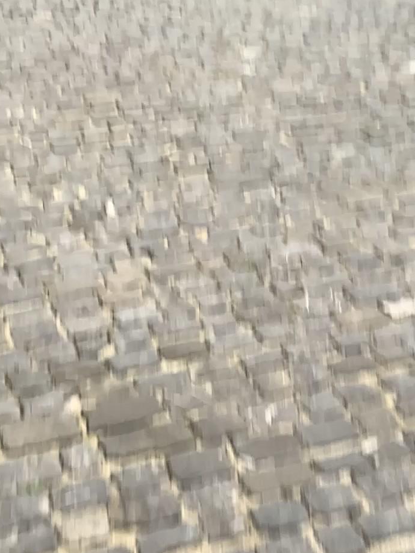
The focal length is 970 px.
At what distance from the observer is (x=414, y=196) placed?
394 centimetres

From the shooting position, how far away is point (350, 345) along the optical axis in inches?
110

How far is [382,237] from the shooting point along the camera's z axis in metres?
3.54

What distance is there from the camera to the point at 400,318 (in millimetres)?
2944

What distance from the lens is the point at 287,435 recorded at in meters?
2.37

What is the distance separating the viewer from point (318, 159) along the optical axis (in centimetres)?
441
